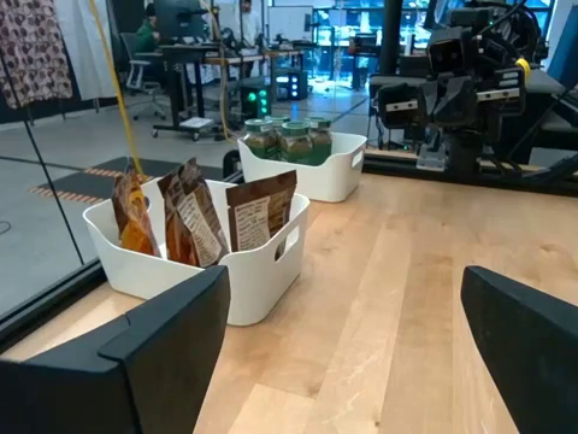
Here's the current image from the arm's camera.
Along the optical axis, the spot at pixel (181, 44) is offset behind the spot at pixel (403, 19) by 3.48 metres.
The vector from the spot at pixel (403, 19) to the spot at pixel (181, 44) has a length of 4.06 metres.
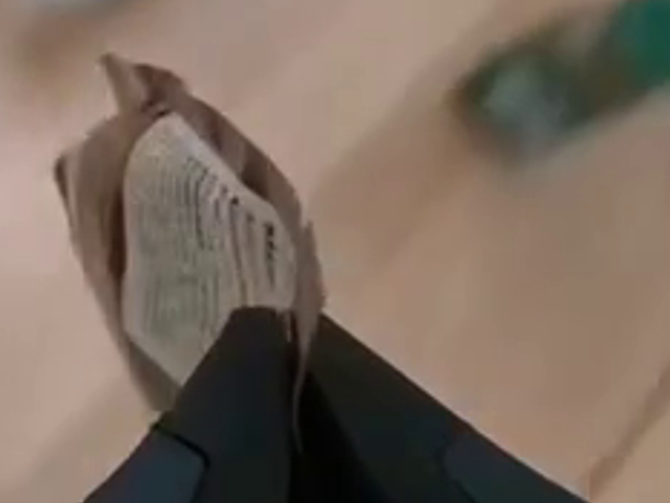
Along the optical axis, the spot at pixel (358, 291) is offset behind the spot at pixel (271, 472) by 0.34 metres.
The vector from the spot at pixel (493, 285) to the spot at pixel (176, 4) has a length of 0.19 metres.
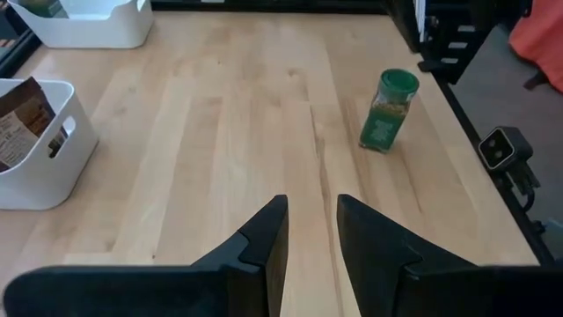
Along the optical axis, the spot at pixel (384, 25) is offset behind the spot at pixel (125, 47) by 0.10 metres.
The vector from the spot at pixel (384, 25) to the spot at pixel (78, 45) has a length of 0.61 metres.
